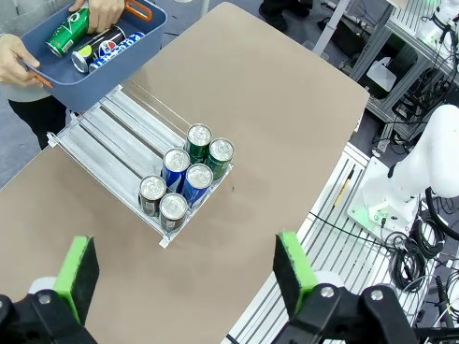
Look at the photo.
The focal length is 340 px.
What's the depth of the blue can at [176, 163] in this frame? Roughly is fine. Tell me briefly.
Roughly 642 mm.
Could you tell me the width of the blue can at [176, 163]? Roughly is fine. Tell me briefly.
Best guess: 45 mm.
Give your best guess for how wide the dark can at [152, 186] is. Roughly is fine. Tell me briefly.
About 42 mm, judging by the image.
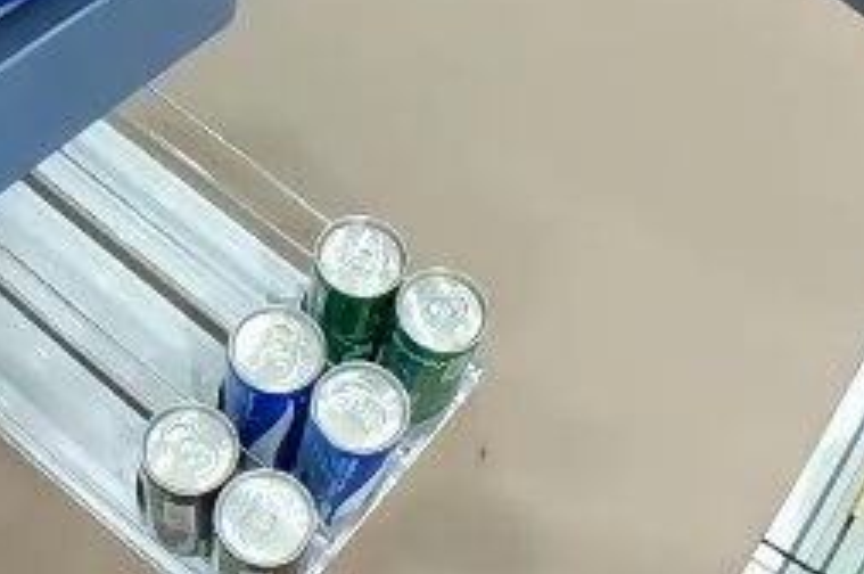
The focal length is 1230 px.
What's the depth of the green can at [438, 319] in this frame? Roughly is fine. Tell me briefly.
Roughly 664 mm.
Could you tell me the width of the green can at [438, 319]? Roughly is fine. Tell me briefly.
Best guess: 47 mm.
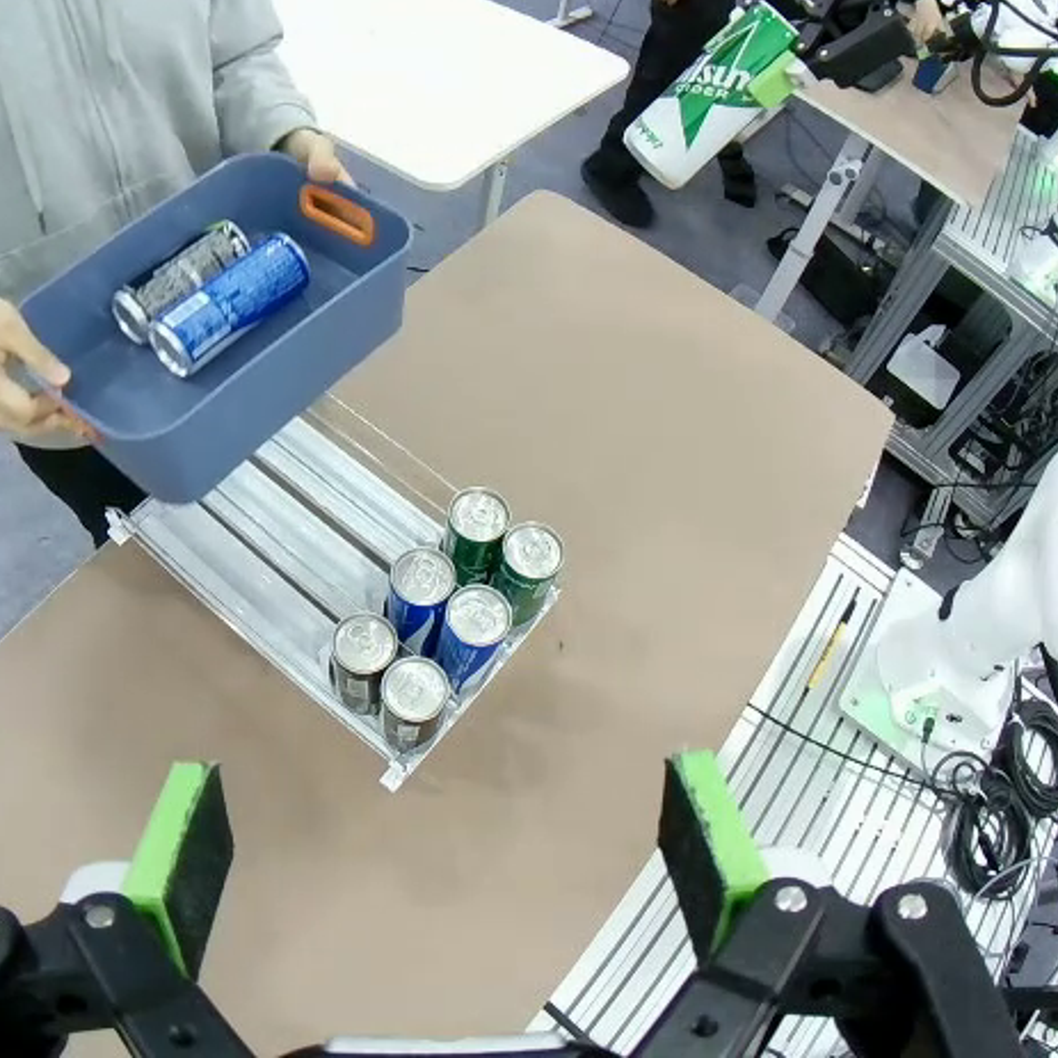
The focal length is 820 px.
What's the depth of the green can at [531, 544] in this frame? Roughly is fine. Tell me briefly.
Roughly 669 mm.
